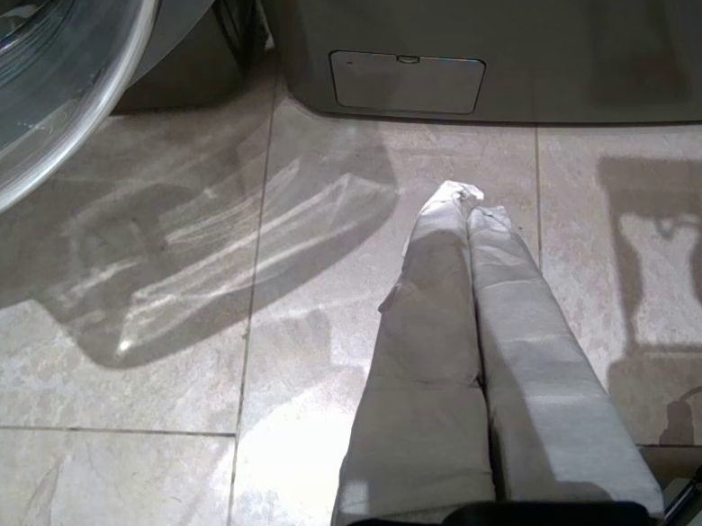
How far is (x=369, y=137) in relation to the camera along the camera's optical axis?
732mm

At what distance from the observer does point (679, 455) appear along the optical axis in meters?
0.608

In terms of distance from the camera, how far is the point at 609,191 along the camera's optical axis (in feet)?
2.281

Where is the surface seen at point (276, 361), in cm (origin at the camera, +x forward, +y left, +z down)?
(66.8, 8.0, 10.9)

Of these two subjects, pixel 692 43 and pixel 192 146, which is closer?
pixel 692 43

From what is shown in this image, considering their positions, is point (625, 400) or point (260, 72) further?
point (260, 72)

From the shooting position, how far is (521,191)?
702mm

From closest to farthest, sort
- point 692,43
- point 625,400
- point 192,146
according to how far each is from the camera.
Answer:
point 692,43 → point 625,400 → point 192,146

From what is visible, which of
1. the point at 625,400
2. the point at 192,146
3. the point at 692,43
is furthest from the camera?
the point at 192,146

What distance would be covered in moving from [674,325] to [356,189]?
407 mm

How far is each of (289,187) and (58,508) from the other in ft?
1.381

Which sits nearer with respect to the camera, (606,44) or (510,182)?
(606,44)

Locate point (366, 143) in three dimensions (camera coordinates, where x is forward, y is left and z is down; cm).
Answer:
(73.0, -2.1, -15.0)

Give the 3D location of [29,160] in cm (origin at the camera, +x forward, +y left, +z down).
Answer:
(26.2, 13.5, -4.4)

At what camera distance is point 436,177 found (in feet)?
2.351

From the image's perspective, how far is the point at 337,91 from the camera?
0.671 metres

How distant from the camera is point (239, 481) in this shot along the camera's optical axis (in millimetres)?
638

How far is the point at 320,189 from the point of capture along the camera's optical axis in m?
0.718

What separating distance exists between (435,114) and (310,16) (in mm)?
212

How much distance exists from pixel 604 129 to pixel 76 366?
27.00 inches

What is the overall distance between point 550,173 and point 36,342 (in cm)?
62.8

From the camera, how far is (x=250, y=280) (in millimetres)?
694

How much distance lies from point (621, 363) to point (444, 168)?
310 mm
